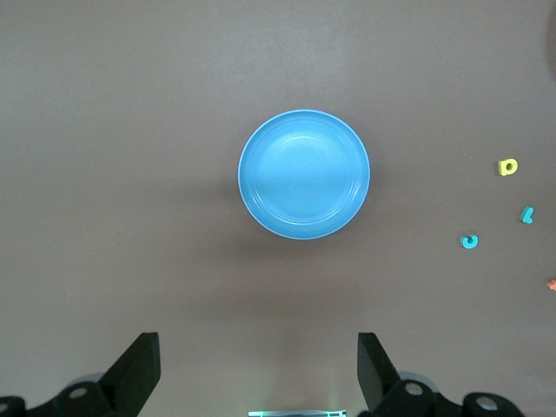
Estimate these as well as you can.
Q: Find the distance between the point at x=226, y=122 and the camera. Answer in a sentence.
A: From where the picture was taken, the point at x=226, y=122 is about 504 millimetres away.
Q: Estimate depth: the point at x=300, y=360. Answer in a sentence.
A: From the lens, the point at x=300, y=360 is about 621 millimetres away.
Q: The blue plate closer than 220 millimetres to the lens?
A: No.
